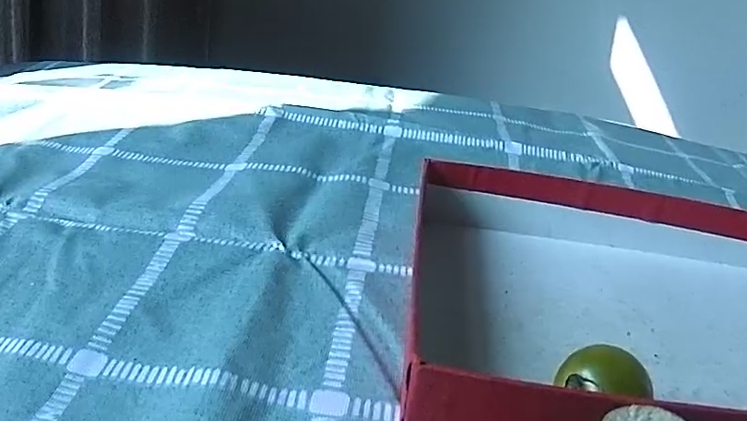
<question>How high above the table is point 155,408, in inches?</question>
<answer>Its height is 0 in.</answer>
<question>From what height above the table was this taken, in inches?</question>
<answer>The camera is at 6 in.</answer>
